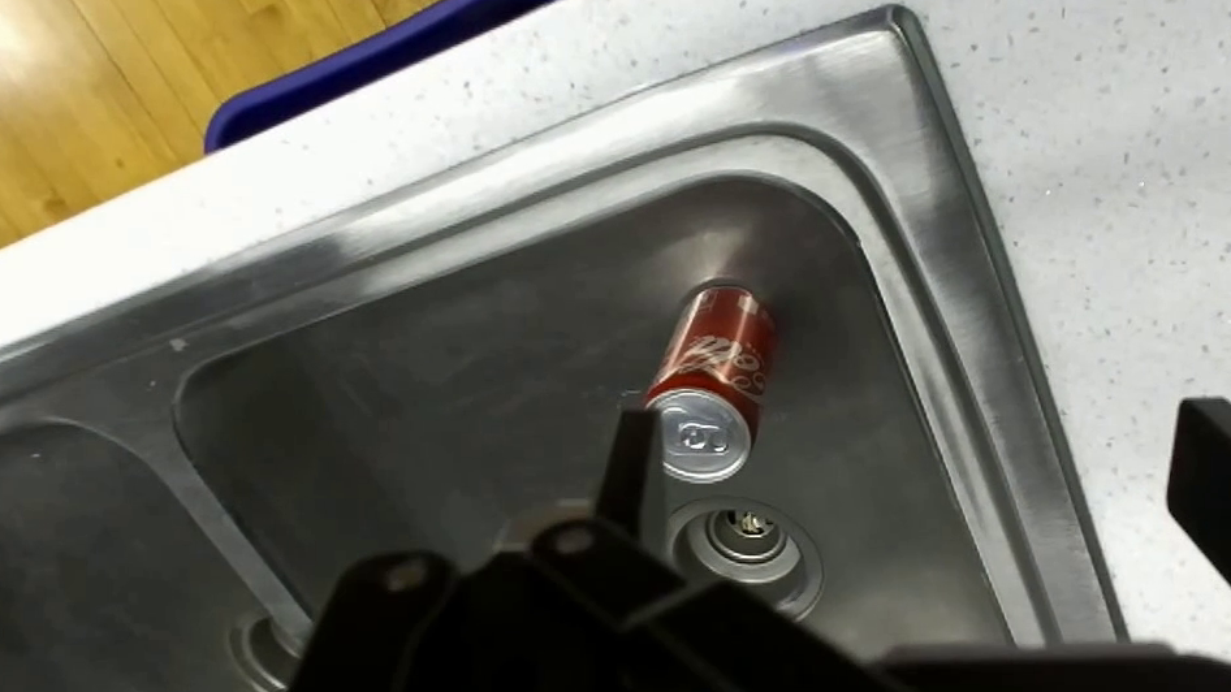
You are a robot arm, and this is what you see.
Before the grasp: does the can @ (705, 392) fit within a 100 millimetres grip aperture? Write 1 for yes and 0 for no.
1
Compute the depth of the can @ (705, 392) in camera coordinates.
432 millimetres
